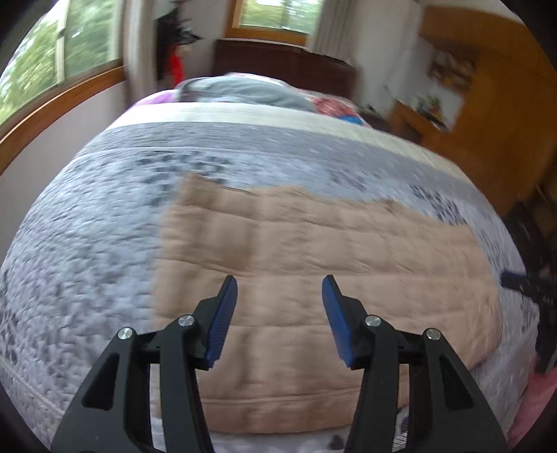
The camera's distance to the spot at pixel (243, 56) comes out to 186.2 centimeters.
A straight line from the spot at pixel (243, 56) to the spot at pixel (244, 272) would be 267.3 centimeters long.
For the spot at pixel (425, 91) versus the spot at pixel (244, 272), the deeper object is the spot at pixel (425, 91).
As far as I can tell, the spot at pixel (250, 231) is 23.9 centimeters from the camera.
